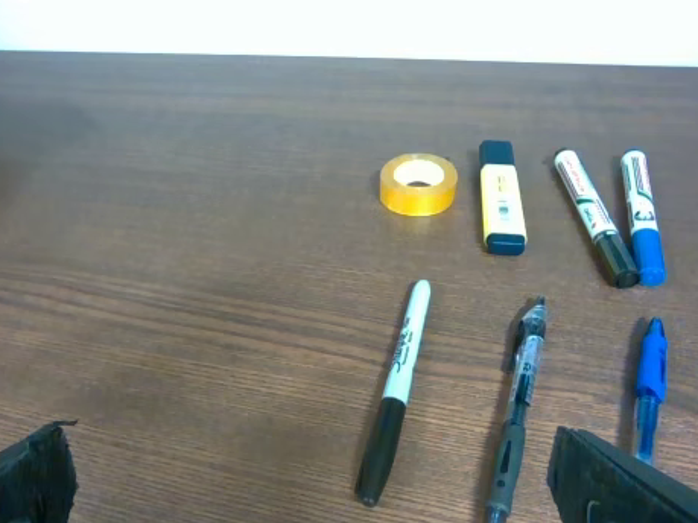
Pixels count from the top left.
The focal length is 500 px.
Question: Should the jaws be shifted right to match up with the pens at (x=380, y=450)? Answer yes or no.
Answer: Yes

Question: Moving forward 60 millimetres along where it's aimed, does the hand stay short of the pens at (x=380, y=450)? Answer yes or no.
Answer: Yes

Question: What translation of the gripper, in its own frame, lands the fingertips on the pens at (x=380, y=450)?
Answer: 28 millimetres to the right; 94 millimetres down; 96 millimetres forward

